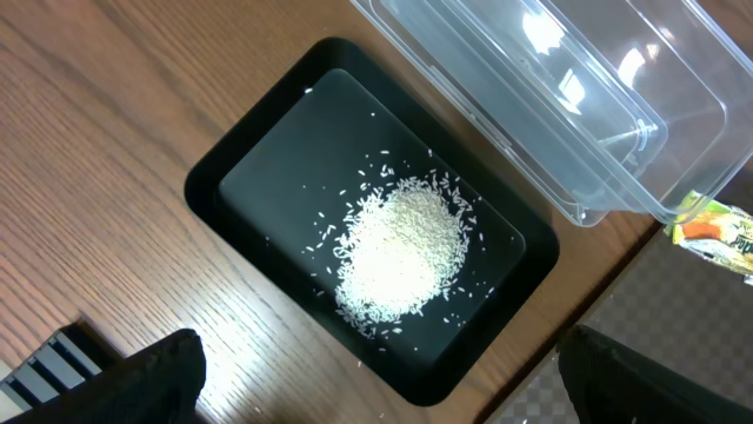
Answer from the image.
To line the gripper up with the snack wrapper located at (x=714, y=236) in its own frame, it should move 12.6 inches to the right and 4.2 inches down.
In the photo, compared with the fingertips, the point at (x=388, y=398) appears lower.
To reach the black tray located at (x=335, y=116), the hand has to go left.
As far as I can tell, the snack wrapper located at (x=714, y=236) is 14.1 inches from the camera.
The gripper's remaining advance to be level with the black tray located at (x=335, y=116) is 11.0 inches.
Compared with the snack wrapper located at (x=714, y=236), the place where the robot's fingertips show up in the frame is lower.
